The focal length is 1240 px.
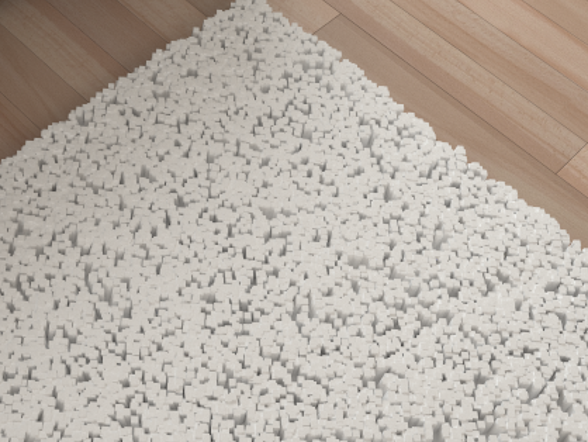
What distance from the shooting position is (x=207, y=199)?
1708 mm

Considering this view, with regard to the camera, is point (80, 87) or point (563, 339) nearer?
point (563, 339)

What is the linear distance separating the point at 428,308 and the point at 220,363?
295 mm

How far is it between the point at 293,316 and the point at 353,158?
26cm

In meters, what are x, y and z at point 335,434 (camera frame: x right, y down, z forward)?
(0.05, 0.25, 1.56)

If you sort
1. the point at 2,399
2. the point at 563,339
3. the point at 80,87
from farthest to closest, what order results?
the point at 80,87
the point at 563,339
the point at 2,399

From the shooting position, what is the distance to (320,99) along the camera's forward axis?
1826mm

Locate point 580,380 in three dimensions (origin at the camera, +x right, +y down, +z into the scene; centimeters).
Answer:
(35, 19, 164)

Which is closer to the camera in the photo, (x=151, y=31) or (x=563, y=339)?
(x=563, y=339)

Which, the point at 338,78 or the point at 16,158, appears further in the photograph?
the point at 338,78

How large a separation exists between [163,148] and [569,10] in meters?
0.75

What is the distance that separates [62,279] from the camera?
1.60 metres

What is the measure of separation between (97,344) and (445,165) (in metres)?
0.56

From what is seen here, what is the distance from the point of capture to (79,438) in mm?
1488

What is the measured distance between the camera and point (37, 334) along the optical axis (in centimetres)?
155

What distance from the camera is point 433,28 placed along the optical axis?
199cm

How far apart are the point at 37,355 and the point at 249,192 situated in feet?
1.22

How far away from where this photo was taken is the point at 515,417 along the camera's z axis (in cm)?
159

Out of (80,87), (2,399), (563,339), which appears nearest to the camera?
(2,399)

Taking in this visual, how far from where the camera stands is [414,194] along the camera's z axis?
1757mm

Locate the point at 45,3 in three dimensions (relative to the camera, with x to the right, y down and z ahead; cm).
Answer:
(-39, -34, 190)

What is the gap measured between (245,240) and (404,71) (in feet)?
1.42

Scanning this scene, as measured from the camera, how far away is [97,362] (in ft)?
5.10
